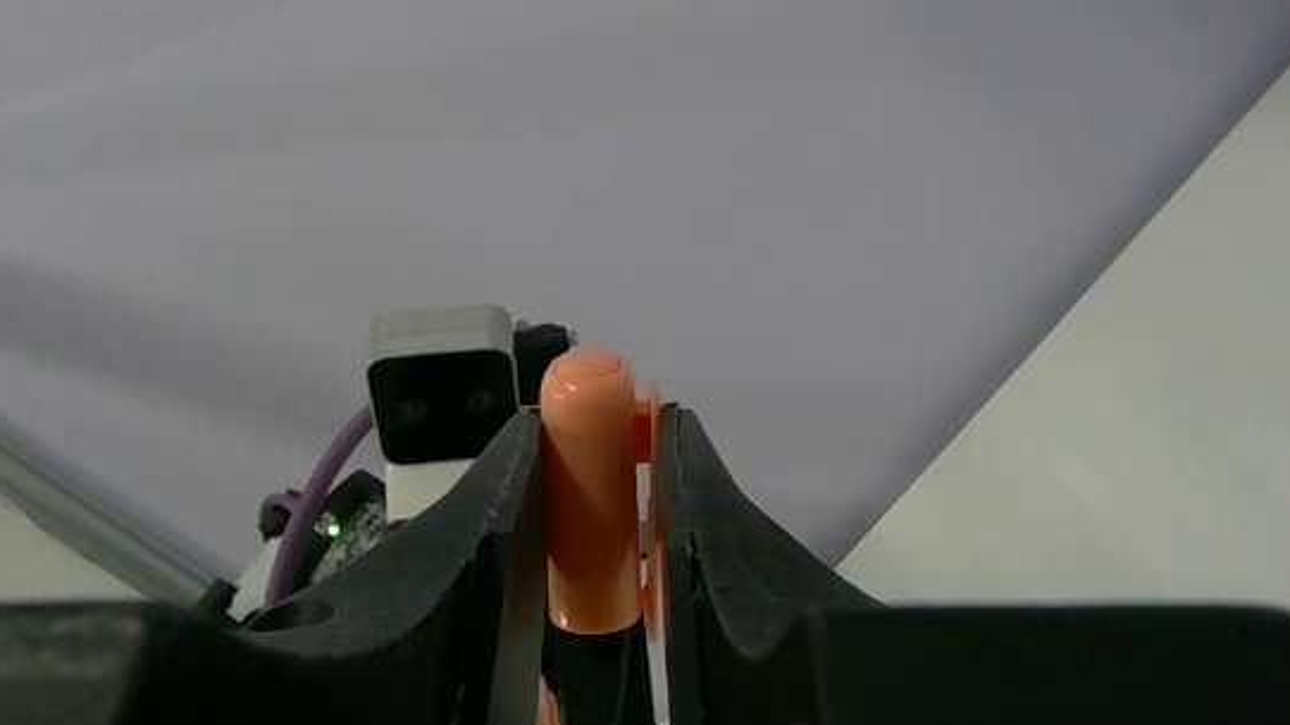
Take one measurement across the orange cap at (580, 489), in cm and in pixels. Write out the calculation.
Real size ≈ 1.0 cm
Endpoints: (547, 491), (635, 488)
Size in pixels = √((635 − 547)² + (491 − 488)²) = 88 px
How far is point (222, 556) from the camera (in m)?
0.770
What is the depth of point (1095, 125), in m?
0.693
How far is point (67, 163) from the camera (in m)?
0.693
